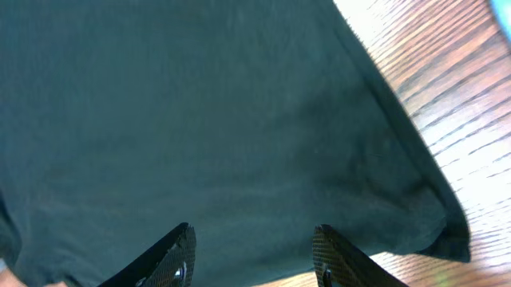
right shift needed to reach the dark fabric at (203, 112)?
no
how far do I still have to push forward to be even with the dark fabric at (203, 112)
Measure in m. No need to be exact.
0.14 meters
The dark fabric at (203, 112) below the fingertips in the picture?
no
